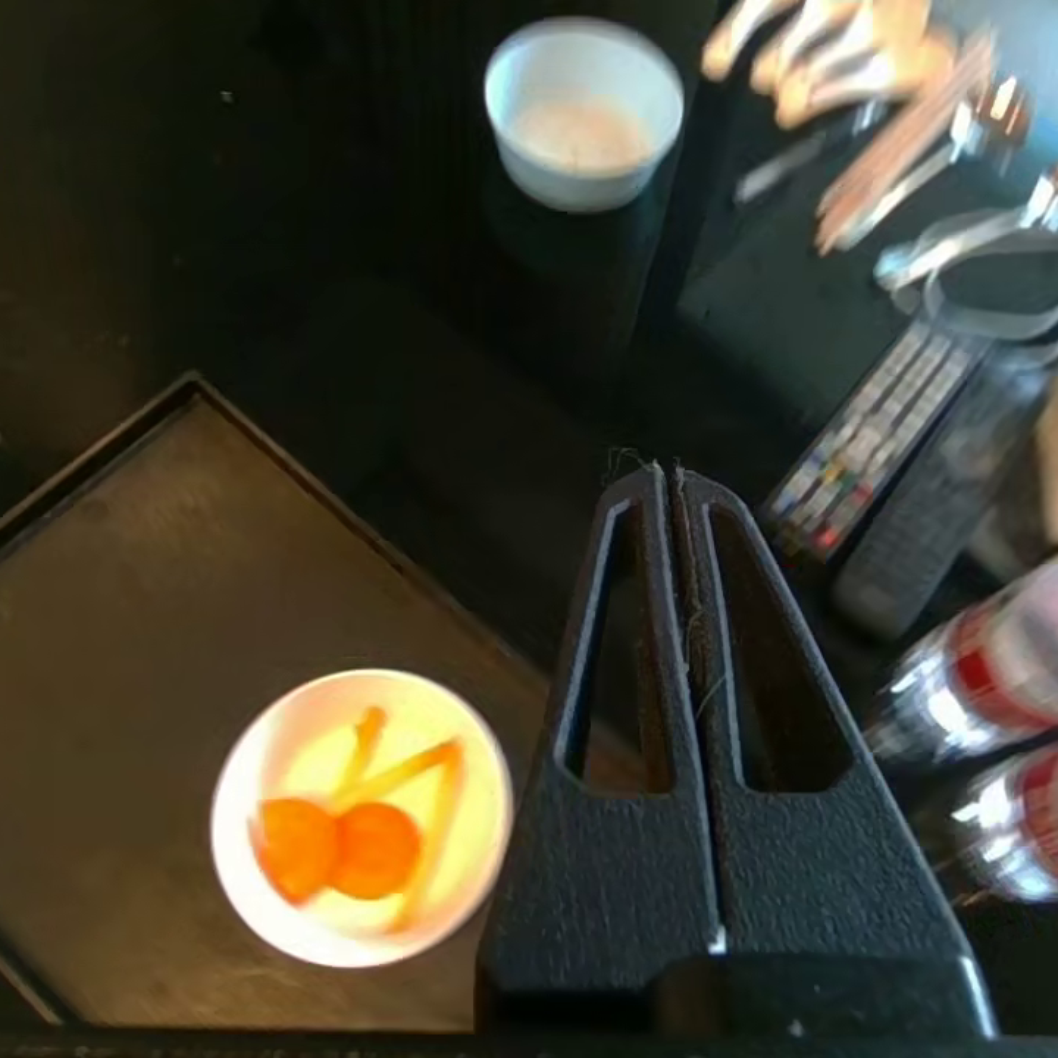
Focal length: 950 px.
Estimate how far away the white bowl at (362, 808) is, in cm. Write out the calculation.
True span: about 12.6 cm
Edge pixels: (362, 670), (362, 966)
Apparent span = 966 - 670 = 296 px
Depth = focal length * true span / apparent span = 950 * 12.6 / 296 = 40.4 cm
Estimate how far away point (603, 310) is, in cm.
59.9
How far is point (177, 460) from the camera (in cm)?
50.7
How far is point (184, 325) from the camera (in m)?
0.547
